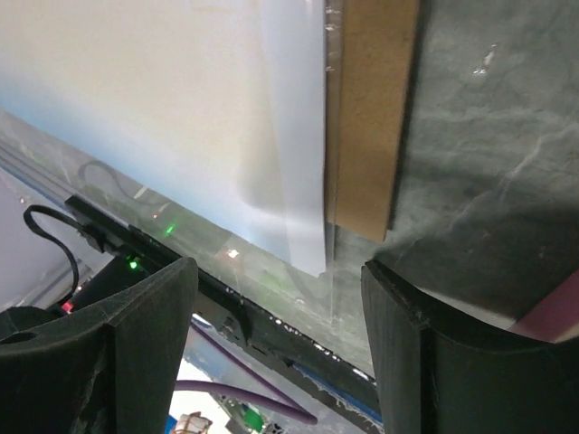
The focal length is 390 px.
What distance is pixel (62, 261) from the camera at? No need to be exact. around 63 centimetres
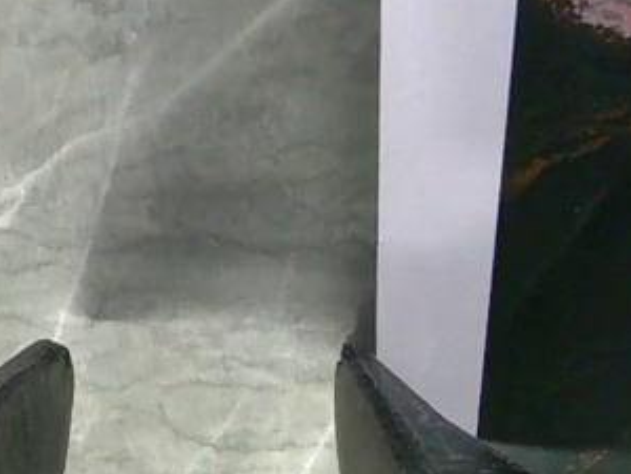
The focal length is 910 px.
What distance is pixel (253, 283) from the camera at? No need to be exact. around 15 centimetres
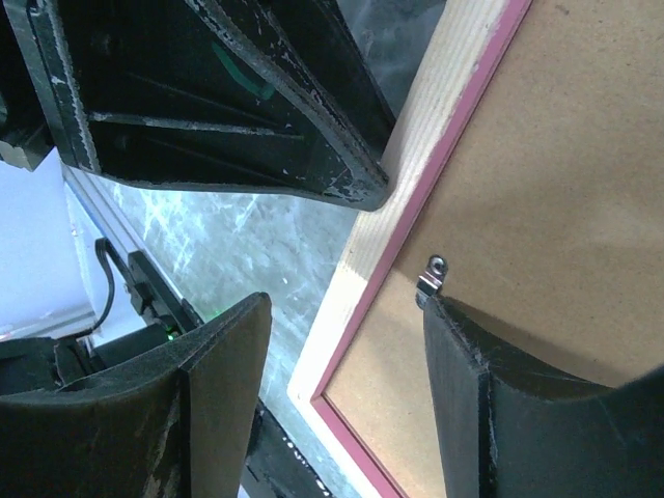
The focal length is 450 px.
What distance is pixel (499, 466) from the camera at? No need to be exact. around 7 centimetres
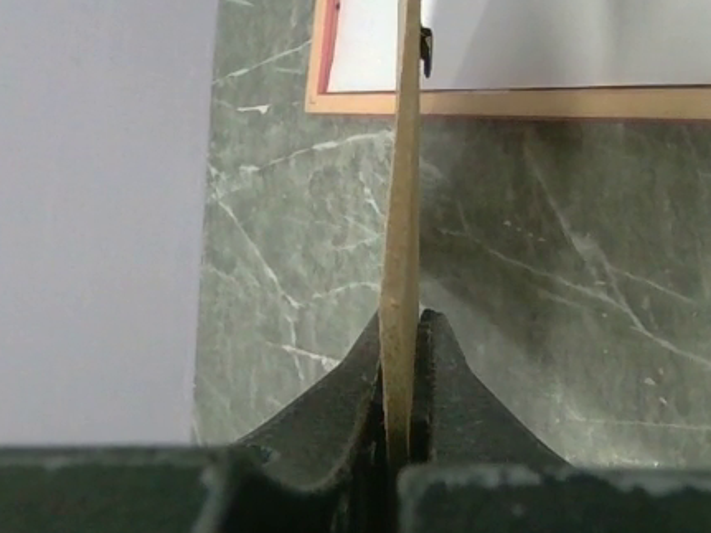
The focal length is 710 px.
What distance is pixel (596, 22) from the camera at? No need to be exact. around 44 centimetres
